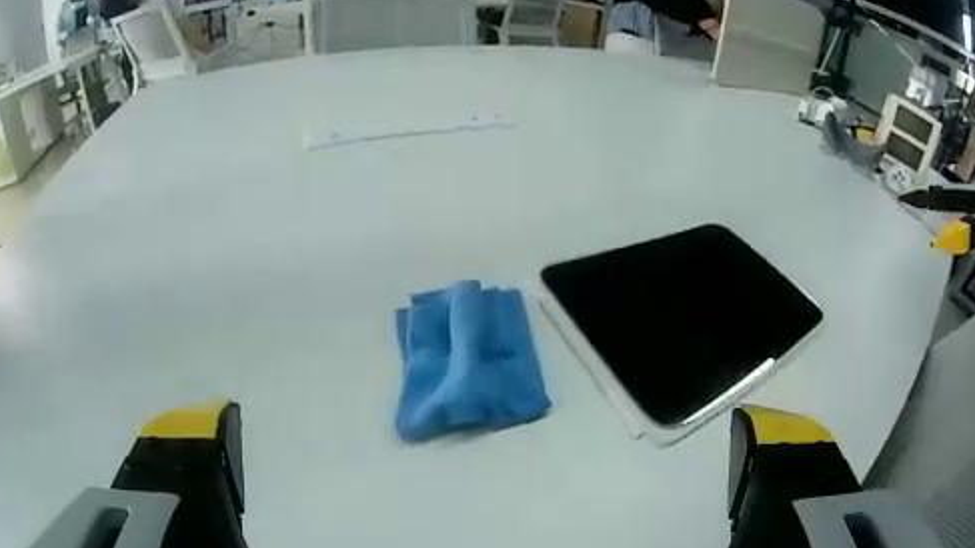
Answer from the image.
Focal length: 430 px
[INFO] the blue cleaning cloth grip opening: 84mm.
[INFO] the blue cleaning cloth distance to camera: 236mm.
